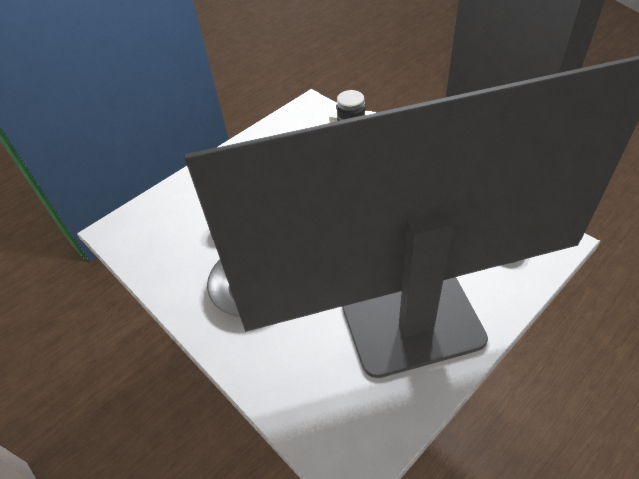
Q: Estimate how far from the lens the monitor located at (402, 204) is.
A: 67.0cm
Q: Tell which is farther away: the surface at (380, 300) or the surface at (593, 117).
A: The surface at (380, 300)
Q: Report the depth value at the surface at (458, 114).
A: 58.2cm
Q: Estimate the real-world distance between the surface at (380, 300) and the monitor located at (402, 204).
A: 30.9cm
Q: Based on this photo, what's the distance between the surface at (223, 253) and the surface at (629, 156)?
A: 244.7cm
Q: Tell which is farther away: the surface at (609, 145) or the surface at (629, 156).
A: The surface at (629, 156)
